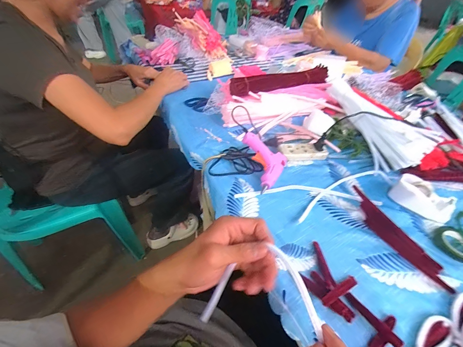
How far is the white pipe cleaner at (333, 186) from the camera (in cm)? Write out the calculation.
Edges: (298, 219), (390, 180)
True size ≈ 20.4 cm
Apparent size = √((390 − 298)² + (219 − 180)²) = 100 px
Focal length ≈ 230 px
Depth = focal length × true size ÷ apparent size = 230 × 20.4 ÷ 100 = 46.9 cm
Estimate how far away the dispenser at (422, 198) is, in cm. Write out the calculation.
Edges: (393, 185), (451, 216)
True size ≈ 12.9 cm
Apparent size = √((451 − 393)² + (216 − 185)²) = 66 px
Depth = focal length × true size ÷ apparent size = 230 × 12.9 ÷ 66 = 45.0 cm
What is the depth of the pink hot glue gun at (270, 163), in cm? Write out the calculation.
Edges: (246, 132), (270, 188)
True size ≈ 12.9 cm
Apparent size = √((270 − 246)² + (188 − 132)²) = 61 px
Depth = focal length × true size ÷ apparent size = 230 × 12.9 ÷ 61 = 48.6 cm
